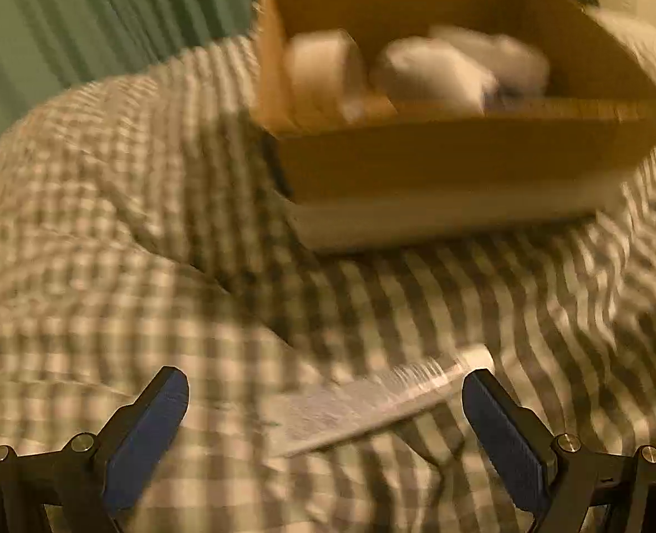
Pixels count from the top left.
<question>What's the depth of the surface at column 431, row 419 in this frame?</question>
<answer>The surface at column 431, row 419 sits about 15.0 centimeters away.</answer>
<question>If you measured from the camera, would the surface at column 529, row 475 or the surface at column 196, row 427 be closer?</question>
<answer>Pretty sure it's the surface at column 529, row 475.</answer>
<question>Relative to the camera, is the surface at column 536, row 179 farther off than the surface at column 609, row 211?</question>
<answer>no</answer>
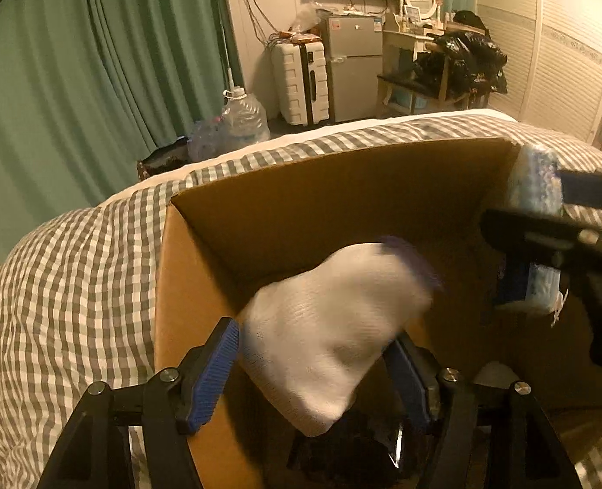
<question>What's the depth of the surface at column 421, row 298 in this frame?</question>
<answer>The surface at column 421, row 298 sits about 8.6 centimeters away.</answer>
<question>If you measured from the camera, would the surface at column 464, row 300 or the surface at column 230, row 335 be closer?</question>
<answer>Pretty sure it's the surface at column 230, row 335.</answer>
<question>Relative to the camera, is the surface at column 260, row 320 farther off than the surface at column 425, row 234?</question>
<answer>no</answer>
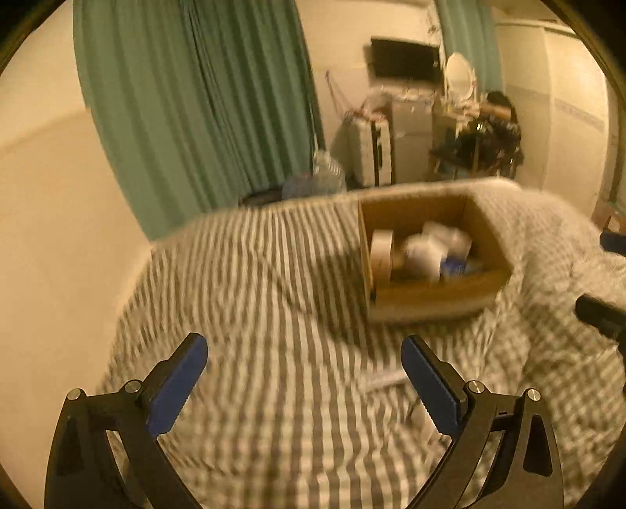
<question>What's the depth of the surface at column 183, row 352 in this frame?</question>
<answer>The surface at column 183, row 352 sits about 8.6 centimeters away.</answer>
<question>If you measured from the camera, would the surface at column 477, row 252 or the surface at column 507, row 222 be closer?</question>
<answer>Pretty sure it's the surface at column 477, row 252.</answer>
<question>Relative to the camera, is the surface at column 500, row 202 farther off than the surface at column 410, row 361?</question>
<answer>yes</answer>
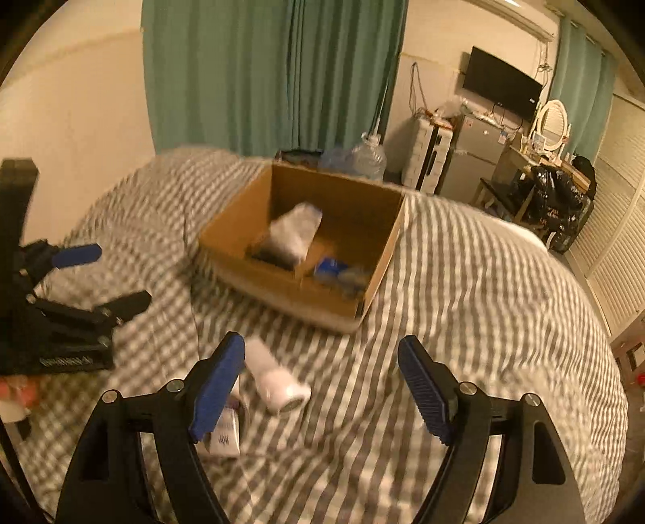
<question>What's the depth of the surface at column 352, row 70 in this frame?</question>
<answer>The surface at column 352, row 70 sits about 152.9 centimeters away.</answer>
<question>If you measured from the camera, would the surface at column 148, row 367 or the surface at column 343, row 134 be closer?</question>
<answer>Pretty sure it's the surface at column 148, row 367.</answer>
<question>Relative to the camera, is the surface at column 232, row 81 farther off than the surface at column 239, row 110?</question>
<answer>no</answer>
